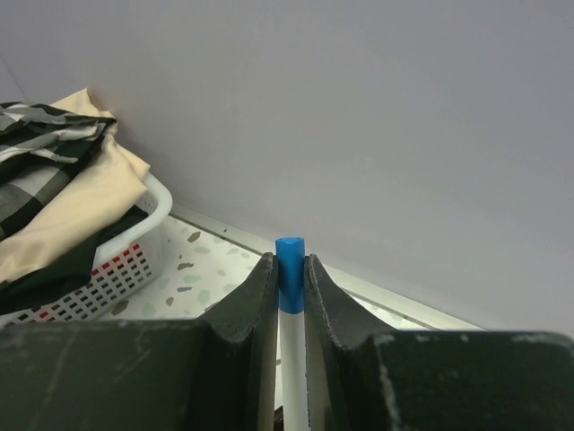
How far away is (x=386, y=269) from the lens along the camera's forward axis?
0.38 m

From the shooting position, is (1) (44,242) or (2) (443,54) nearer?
(2) (443,54)

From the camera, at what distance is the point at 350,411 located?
4.9cm

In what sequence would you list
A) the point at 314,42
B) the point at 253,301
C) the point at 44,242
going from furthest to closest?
the point at 44,242 → the point at 314,42 → the point at 253,301

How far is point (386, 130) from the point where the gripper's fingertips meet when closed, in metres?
0.17

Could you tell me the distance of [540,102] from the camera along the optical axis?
8.33 inches

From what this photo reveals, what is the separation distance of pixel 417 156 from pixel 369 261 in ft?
0.48

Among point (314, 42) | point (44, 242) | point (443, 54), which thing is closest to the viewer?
point (443, 54)

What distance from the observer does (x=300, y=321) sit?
139 millimetres

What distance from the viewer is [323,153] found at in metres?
0.33

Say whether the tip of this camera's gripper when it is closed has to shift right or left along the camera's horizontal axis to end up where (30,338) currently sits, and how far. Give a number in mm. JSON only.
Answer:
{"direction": "left", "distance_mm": 24}

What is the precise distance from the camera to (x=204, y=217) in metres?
0.50

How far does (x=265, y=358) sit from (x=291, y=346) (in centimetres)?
5.8

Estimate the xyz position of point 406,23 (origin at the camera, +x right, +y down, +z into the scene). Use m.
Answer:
(0.072, -0.126, 0.223)

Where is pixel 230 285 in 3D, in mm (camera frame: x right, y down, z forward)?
(-72, 72, 396)

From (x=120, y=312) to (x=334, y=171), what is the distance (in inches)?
10.72

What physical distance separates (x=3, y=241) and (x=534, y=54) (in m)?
0.42

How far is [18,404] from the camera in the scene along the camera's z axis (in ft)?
0.10

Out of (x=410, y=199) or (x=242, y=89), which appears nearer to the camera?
(x=410, y=199)

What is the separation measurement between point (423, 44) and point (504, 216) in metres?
0.14

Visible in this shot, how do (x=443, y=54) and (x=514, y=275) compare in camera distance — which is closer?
(x=443, y=54)

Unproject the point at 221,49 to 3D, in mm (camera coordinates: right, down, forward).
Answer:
(-65, -153, 314)

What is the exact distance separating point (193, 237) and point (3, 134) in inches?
8.55

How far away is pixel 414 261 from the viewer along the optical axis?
0.35m

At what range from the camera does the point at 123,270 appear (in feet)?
1.15

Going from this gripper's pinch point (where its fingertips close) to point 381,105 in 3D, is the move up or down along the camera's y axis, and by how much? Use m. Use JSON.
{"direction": "up", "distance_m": 0.105}

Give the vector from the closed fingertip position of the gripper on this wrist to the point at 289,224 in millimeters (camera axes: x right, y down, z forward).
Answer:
(-4, -13, 272)
